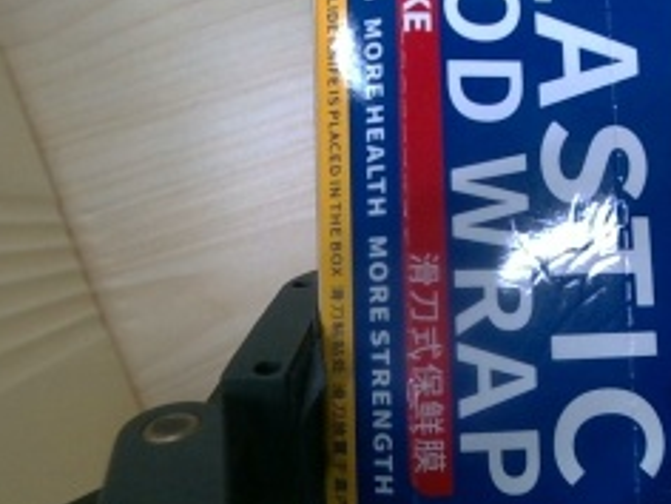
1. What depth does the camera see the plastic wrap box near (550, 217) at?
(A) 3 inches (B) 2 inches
A
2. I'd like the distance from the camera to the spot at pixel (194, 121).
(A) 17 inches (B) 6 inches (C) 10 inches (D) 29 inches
C
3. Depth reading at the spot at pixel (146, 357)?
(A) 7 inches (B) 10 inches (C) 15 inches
B
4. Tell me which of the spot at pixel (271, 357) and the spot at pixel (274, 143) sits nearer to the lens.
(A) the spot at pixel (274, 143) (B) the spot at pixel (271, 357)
B
